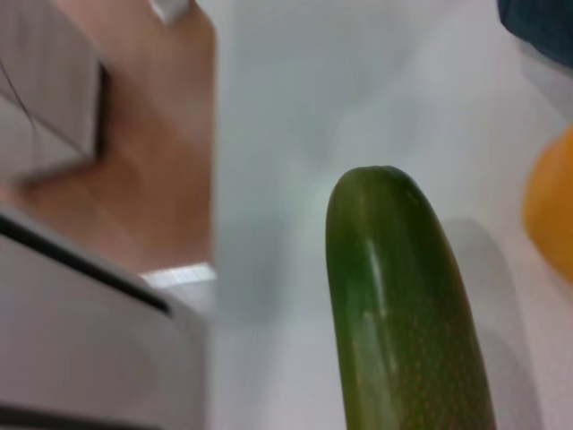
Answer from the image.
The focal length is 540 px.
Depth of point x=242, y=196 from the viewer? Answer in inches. 13
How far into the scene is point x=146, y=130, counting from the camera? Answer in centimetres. 152
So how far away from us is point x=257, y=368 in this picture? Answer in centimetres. 28
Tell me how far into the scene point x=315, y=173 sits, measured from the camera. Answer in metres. 0.31
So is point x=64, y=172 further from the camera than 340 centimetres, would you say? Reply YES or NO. NO
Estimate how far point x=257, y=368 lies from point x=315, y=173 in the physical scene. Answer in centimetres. 11
